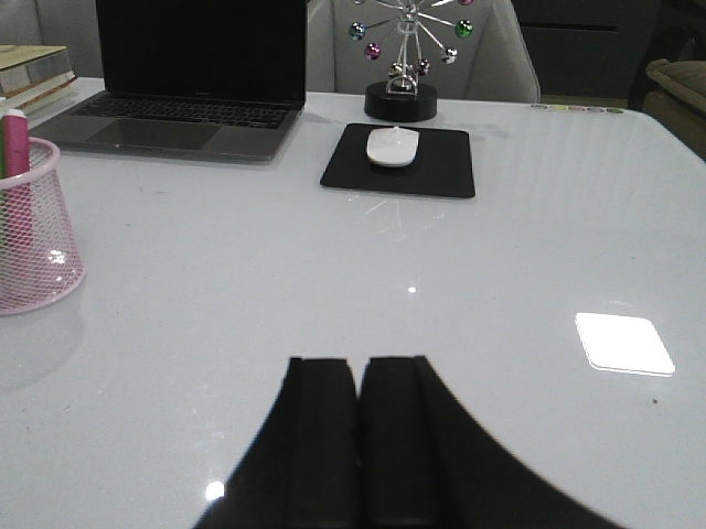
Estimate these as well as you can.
Which is farther out, the spot at pixel (168,92) or the spot at pixel (652,435)?
A) the spot at pixel (168,92)
B) the spot at pixel (652,435)
A

Which is farther out, the spot at pixel (434,337) or the spot at pixel (613,508)?
A) the spot at pixel (434,337)
B) the spot at pixel (613,508)
A

Which is farther out, the spot at pixel (649,177) or the spot at pixel (570,403)?
A) the spot at pixel (570,403)
B) the spot at pixel (649,177)
B

Need depth of the spot at pixel (547,387) from the camera.
A) 0.34 m
B) 3.08 m
C) 0.71 m
D) 1.47 m
A

Estimate the real-world distance between the spot at pixel (649,177) and the spot at pixel (652,435).
A) 0.14 m
B) 0.24 m
C) 0.40 m
D) 0.08 m
C

How far do you reckon the spot at pixel (168,92) is from the spot at pixel (547,387)?
A) 0.38 m
B) 0.69 m
B

